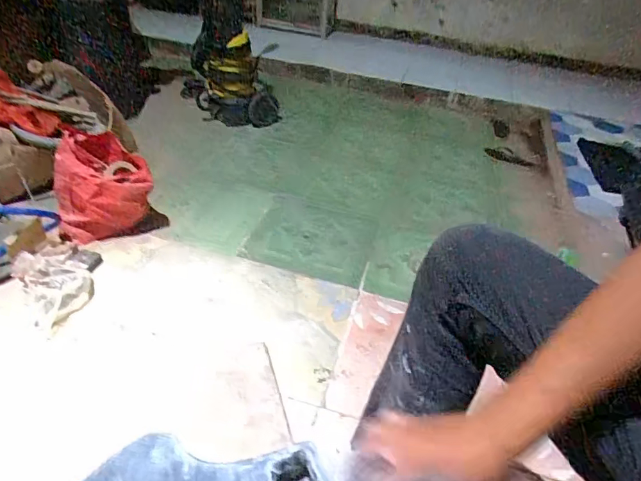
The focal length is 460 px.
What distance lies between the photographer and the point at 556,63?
2.24 meters

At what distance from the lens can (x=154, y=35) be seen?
8.330ft

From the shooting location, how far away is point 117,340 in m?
1.12

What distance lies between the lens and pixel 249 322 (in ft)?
3.94

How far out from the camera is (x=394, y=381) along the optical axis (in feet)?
1.94

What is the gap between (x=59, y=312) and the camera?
1118mm

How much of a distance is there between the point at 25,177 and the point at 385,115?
1.43 metres

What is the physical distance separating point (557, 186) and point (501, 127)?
1.965 feet

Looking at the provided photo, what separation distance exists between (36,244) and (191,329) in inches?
18.49

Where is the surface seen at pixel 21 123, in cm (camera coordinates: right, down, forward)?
(-87.8, -34.3, 134.7)

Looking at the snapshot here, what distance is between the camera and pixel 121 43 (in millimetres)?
1864

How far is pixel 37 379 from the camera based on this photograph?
101.0 cm

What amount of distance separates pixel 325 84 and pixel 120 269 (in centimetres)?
122.7

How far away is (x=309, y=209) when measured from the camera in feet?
5.07

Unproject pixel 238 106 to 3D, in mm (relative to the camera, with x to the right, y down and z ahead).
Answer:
(-375, -612, 2091)

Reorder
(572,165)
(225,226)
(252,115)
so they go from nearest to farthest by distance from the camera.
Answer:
(225,226) → (572,165) → (252,115)

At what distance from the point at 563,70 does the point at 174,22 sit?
199.6 cm

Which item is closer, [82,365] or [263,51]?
[82,365]

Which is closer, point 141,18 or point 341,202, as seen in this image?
point 341,202

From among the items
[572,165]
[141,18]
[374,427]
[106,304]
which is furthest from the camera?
[141,18]

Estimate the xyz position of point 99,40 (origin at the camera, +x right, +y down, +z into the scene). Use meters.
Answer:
(-0.878, -0.794, 1.825)

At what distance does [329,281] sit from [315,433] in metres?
0.47

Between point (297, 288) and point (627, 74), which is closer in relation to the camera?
point (297, 288)
